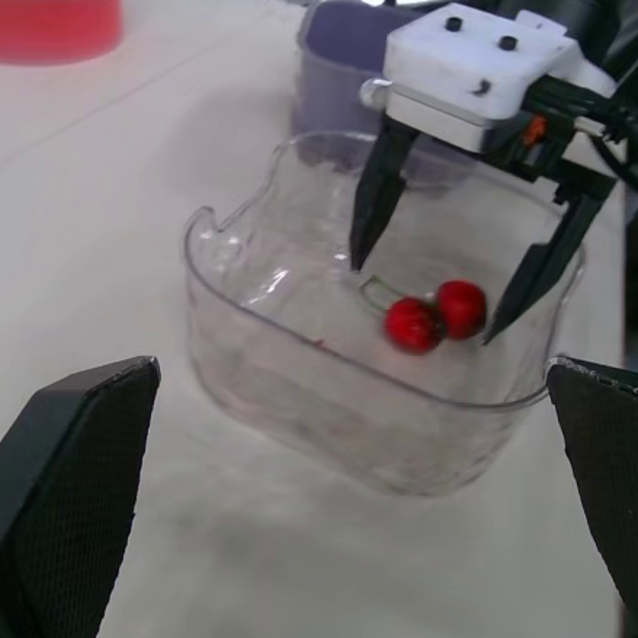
Looking through the camera, the red cherry at (x=459, y=300) is about thirty centimetres away.
